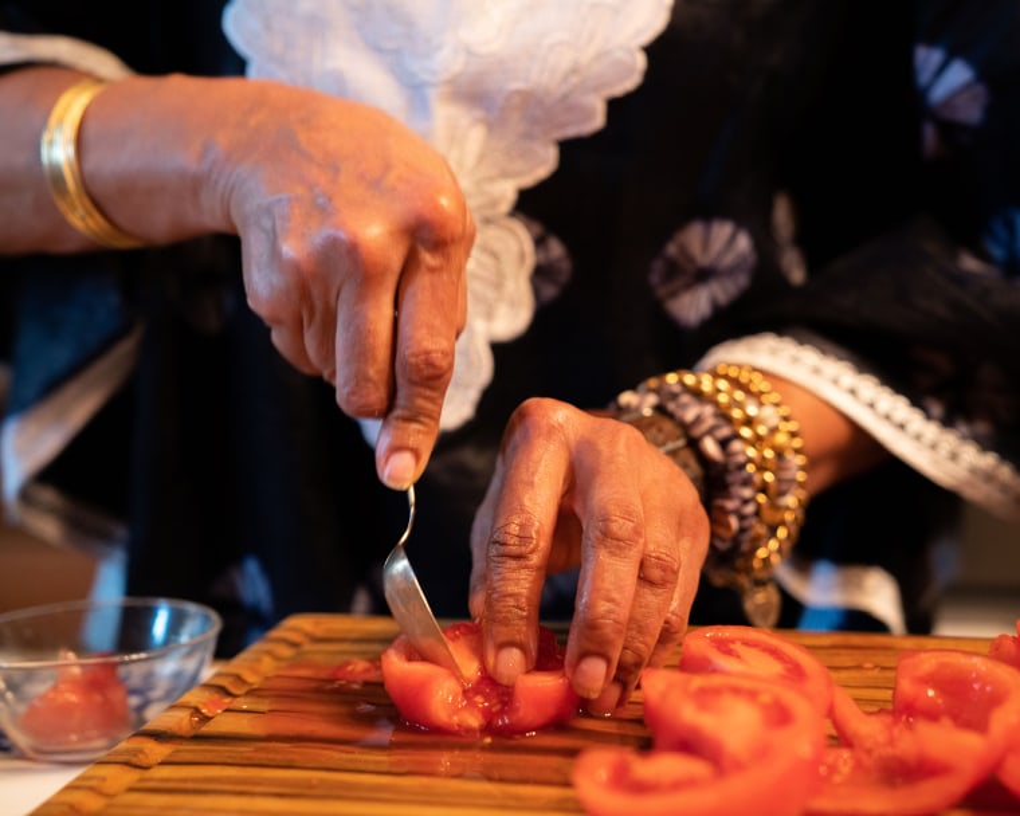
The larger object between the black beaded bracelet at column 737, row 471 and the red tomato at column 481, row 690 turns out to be the black beaded bracelet.
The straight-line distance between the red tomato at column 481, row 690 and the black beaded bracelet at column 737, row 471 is 12.7 cm.
